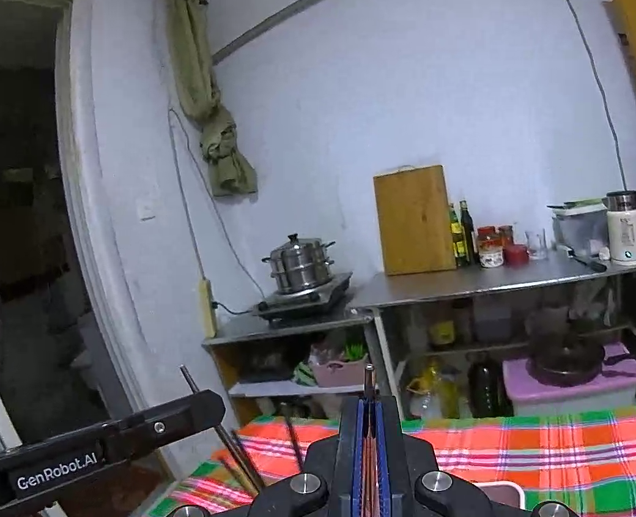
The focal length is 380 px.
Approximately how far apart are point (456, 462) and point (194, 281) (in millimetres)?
1328

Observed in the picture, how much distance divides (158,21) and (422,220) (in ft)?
5.293

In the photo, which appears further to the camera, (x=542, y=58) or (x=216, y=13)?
(x=216, y=13)

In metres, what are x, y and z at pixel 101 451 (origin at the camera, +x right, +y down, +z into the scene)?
(-0.072, 0.057, 0.094)

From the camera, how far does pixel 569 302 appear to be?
1283 mm

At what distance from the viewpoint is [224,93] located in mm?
1813

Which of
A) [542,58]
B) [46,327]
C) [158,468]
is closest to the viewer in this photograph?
[542,58]

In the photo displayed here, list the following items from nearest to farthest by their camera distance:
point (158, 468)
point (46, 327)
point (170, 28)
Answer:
point (170, 28), point (158, 468), point (46, 327)

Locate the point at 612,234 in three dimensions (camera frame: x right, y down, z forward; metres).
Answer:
(0.944, -0.116, 0.952)

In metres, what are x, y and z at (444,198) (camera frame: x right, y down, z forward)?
(0.512, -0.257, 1.478)

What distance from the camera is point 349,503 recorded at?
0.222ft

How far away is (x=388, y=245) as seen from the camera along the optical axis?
1.630m

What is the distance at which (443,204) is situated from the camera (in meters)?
1.481

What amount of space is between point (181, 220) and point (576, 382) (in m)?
1.651

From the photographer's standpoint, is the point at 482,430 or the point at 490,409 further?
the point at 490,409

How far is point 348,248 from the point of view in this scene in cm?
173.9

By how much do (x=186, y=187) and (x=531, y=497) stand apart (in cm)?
162.8

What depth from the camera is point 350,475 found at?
77mm

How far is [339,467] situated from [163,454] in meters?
1.602

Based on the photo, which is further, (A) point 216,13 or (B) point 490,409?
(A) point 216,13

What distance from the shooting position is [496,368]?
1.442 meters

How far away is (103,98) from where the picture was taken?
1.218 m

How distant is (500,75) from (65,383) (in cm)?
358.7
